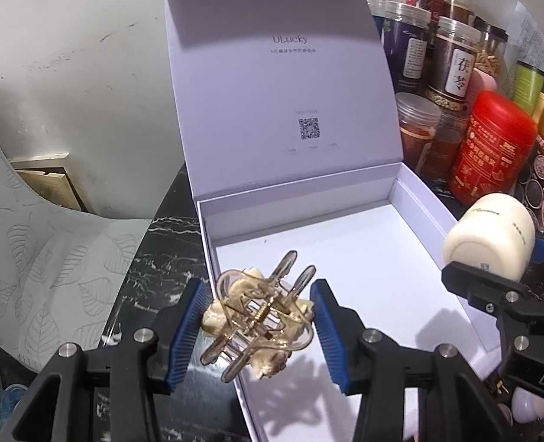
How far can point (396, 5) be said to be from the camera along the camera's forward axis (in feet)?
0.67

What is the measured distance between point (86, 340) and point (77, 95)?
536mm

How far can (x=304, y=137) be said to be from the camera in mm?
229

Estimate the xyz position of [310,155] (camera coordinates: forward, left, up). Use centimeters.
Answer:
(23.5, -3.5, 5.9)

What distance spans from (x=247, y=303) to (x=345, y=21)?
28.0 cm

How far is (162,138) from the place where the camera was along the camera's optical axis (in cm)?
50.4

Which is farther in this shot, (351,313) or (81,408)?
(351,313)

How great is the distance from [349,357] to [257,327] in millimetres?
39

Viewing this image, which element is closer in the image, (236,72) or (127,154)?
(236,72)

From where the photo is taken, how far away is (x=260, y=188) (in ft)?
0.76

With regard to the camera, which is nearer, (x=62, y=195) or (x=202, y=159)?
(x=202, y=159)

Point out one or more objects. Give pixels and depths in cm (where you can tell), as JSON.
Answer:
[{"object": "open lilac box", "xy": [358, 269], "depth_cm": 23.9}, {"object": "cream jar", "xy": [490, 239]}]

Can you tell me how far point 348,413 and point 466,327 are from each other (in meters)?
0.14

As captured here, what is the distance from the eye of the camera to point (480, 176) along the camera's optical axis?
0.26 meters

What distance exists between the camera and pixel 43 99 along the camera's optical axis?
42.3cm

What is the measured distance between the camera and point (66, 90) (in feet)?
1.36

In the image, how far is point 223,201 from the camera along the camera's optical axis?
8.92 inches

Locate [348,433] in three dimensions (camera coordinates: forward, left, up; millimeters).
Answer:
(143, -59, -156)
